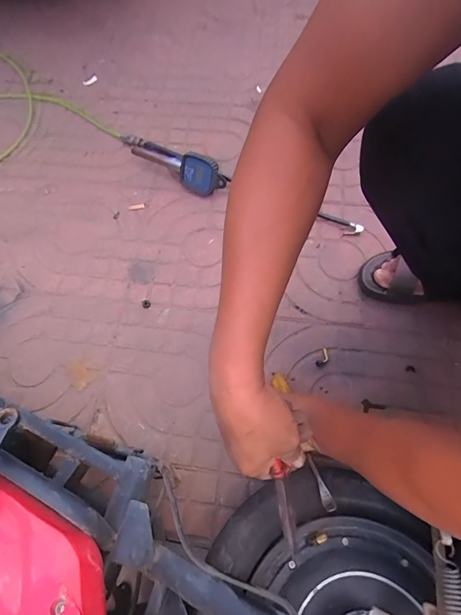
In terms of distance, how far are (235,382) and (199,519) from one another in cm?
40.4

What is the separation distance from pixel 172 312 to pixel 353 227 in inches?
17.47

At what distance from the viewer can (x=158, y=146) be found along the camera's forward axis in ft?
2.88

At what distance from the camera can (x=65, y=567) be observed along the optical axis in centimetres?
30.6

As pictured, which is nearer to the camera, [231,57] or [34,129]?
[34,129]

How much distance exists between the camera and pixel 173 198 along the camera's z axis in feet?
2.71

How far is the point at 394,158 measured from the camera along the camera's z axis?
0.39m

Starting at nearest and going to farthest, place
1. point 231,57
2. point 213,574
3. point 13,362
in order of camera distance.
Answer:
point 213,574
point 13,362
point 231,57

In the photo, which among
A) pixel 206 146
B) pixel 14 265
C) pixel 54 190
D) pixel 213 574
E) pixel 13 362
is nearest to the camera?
pixel 213 574

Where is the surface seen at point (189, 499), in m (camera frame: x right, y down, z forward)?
(-0.069, 0.326, 0.565)

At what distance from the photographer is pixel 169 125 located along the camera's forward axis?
0.94 metres

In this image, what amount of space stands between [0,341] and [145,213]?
0.42 metres

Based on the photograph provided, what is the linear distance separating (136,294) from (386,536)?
23.12 inches

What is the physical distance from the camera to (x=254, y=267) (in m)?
0.28

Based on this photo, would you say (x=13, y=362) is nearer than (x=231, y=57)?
Yes

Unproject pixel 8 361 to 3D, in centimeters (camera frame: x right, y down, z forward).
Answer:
(-44.5, 10.9, 66.8)

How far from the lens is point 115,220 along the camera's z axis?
31.73 inches

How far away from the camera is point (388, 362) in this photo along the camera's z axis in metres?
0.66

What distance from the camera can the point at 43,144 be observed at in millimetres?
928

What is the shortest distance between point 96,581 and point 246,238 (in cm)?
34.9

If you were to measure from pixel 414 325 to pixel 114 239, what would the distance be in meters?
0.68

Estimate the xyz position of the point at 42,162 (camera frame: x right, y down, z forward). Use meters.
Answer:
(-0.490, -0.376, 0.880)

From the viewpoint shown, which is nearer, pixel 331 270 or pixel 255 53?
pixel 331 270
